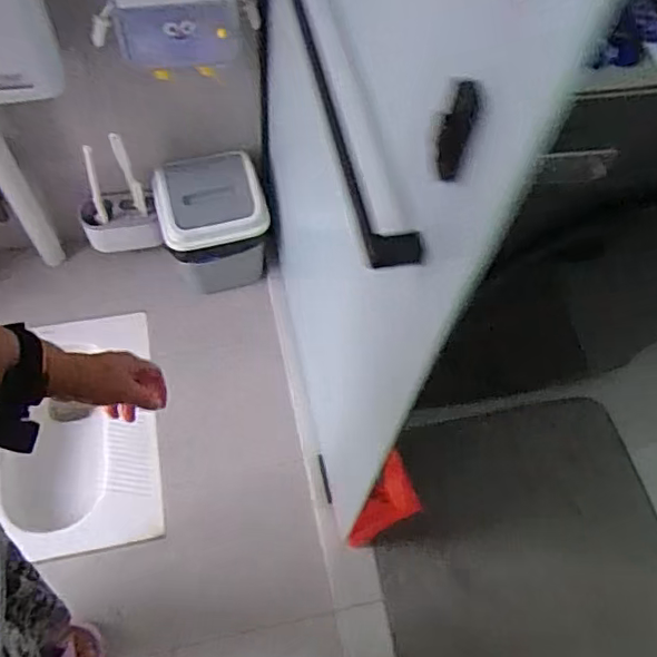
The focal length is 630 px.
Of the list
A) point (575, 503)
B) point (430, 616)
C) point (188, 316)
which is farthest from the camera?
point (188, 316)

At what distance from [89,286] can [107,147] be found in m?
0.357

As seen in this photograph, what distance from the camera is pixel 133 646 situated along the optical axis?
115.0 centimetres

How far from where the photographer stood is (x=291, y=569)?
46.66 inches

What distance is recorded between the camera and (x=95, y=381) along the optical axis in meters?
0.582

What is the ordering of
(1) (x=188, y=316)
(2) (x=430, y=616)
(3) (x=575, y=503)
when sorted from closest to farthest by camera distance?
(2) (x=430, y=616), (3) (x=575, y=503), (1) (x=188, y=316)

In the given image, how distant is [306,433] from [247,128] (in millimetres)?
613

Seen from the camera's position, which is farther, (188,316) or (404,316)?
(188,316)

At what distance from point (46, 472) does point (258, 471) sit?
1.673 ft

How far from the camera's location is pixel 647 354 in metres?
1.655

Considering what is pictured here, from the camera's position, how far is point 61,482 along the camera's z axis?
55.26 inches

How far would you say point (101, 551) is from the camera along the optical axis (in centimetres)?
116.9

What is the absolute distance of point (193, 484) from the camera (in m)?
1.254

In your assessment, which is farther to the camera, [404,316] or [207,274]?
[207,274]

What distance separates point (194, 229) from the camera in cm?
123.8

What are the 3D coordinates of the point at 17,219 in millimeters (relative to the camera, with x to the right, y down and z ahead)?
(-638, -222, 1295)

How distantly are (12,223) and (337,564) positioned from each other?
3.108 feet

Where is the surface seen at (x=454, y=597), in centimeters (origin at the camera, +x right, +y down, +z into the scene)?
(23.1, 49.1, 115.5)

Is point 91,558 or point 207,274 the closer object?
point 91,558

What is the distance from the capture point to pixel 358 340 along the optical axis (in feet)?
4.275

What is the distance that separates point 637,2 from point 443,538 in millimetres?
929

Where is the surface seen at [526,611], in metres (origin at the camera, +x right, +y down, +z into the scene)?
(0.356, 0.510, 1.138)

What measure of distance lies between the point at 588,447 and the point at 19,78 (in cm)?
124.8
